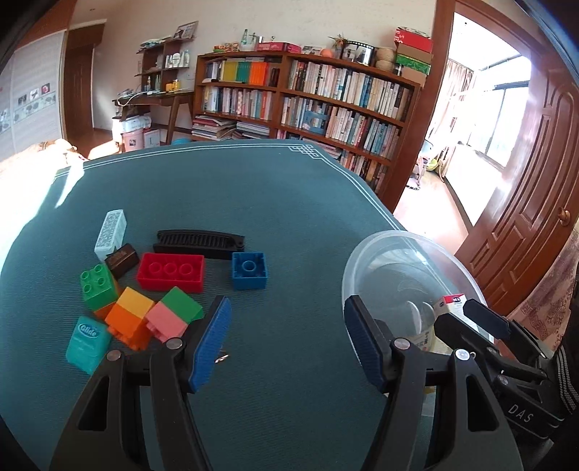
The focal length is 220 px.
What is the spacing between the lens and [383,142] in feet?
3.660

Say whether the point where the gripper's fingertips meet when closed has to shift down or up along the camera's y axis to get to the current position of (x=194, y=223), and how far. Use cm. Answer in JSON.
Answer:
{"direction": "up", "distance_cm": 5.7}

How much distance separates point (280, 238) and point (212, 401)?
190 mm

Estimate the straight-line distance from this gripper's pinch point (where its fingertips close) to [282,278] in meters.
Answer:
0.095

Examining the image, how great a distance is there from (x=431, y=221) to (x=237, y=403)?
8.195 feet

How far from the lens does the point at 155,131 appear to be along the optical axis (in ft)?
6.531

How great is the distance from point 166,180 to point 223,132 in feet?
4.673

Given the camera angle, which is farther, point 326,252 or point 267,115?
point 267,115

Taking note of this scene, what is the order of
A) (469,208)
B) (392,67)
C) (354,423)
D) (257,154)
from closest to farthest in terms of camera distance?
(354,423) → (257,154) → (392,67) → (469,208)

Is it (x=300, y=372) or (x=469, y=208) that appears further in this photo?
(x=469, y=208)

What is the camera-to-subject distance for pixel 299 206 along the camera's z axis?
0.323m

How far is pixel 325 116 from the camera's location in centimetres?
118.5

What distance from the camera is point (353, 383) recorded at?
0.510ft

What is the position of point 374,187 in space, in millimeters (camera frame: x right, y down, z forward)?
(558, -342, 1296)

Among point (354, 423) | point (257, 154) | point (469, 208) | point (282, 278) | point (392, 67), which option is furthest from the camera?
point (469, 208)

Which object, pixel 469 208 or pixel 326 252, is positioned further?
pixel 469 208

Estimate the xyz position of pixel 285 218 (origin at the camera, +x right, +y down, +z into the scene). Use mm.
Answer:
(-1, -32, 296)

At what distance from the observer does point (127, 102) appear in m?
1.327

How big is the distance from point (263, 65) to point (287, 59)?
0.763ft

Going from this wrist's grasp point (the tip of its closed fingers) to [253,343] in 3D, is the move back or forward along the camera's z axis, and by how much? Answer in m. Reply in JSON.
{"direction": "forward", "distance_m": 0.041}

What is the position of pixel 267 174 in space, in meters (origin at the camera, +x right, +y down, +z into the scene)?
(-0.033, -0.121, 0.382)

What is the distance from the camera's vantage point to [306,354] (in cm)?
17.2

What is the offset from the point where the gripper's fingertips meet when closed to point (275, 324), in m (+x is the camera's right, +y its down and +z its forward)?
(-0.009, 0.038, 0.057)

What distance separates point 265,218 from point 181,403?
0.836ft

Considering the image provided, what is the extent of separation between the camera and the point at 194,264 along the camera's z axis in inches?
7.77

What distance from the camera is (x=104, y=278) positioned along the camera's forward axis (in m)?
0.138

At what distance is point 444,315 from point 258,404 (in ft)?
0.484
